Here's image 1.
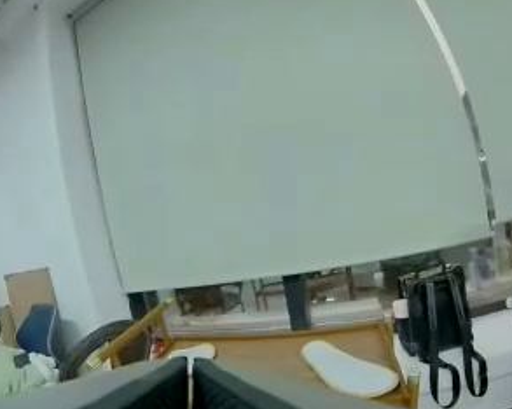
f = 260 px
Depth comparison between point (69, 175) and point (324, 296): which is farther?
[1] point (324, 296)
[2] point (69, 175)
1

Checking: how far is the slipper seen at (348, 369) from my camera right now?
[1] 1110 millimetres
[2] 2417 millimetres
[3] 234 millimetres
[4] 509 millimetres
4

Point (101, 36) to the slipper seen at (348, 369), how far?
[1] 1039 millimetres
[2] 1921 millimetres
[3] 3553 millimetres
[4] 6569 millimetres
2

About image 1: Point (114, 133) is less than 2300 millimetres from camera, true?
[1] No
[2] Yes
2

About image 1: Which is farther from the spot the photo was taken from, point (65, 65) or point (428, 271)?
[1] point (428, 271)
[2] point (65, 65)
2

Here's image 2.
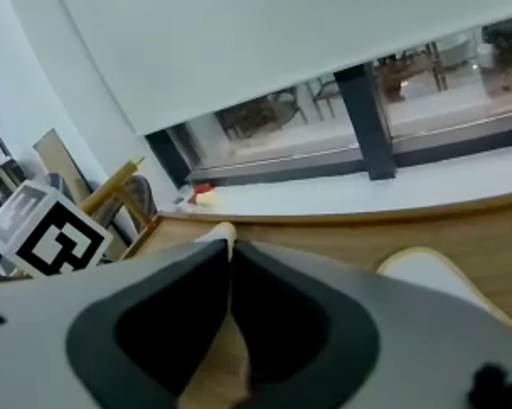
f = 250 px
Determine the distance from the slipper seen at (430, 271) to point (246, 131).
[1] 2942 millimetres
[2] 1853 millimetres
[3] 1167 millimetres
3

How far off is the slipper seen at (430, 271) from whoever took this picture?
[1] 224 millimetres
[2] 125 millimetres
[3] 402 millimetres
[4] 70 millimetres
1

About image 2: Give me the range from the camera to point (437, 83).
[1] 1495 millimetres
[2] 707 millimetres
2

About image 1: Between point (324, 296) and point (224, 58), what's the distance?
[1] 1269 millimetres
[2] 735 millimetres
1

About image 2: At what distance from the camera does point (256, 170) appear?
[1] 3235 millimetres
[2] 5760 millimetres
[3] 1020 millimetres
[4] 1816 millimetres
3

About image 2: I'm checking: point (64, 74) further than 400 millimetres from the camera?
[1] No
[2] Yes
2

